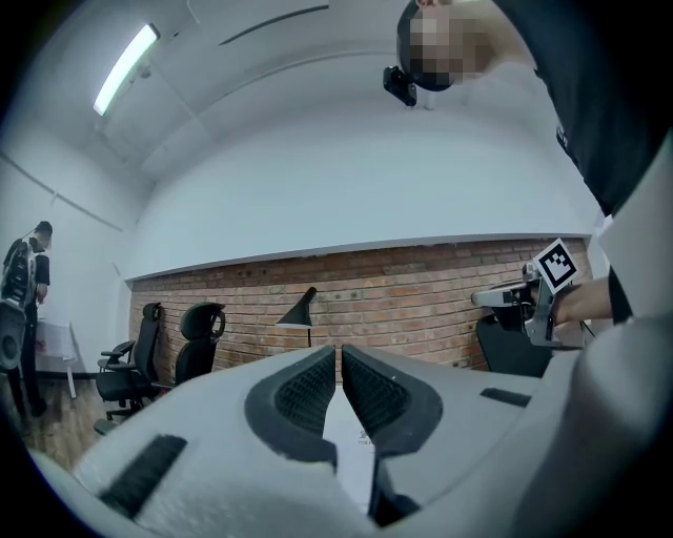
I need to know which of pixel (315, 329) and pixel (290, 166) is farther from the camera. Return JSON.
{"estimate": "pixel (290, 166)"}
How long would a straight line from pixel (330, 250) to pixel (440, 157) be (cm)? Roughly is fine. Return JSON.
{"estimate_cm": 98}
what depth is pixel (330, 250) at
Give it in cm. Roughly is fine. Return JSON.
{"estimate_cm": 81}
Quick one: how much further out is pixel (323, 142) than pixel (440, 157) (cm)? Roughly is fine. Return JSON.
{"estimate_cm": 19}
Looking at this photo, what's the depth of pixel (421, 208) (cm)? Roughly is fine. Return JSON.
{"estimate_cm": 74}
